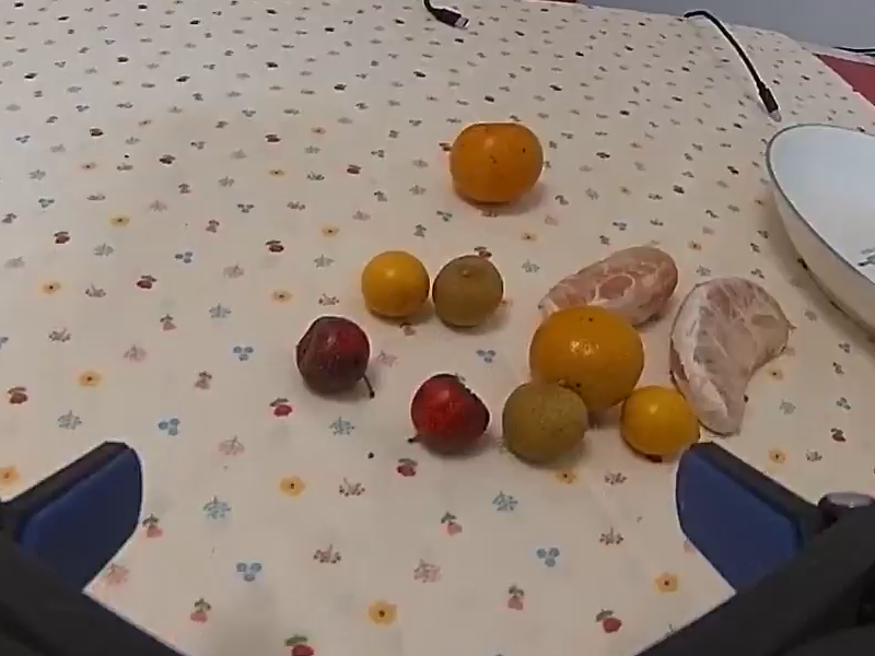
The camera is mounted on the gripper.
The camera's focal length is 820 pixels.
### Sorting the small brownish-green fruit near (467, 289) and the large orange near (498, 161) by pixel row counted from the top, largest first, which ends up first in the list: the large orange near (498, 161) or the small brownish-green fruit near (467, 289)?
the small brownish-green fruit

### Trimming the image from the top edge downward, which of the small red fruit near (450, 417) or the large orange near (498, 161) stays visible longer?
the small red fruit

